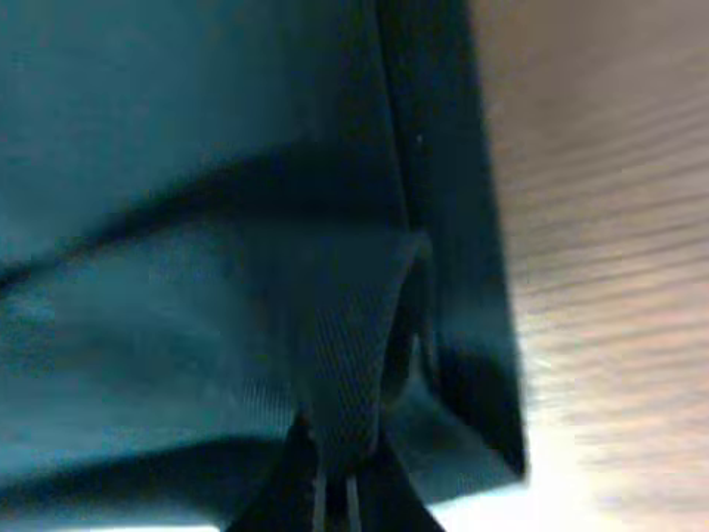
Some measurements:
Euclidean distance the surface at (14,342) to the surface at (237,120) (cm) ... 10
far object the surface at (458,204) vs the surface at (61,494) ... surface at (61,494)
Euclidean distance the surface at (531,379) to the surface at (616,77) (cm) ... 8
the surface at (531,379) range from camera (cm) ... 13
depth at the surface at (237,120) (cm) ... 12
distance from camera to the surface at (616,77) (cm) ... 11
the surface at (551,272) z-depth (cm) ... 12
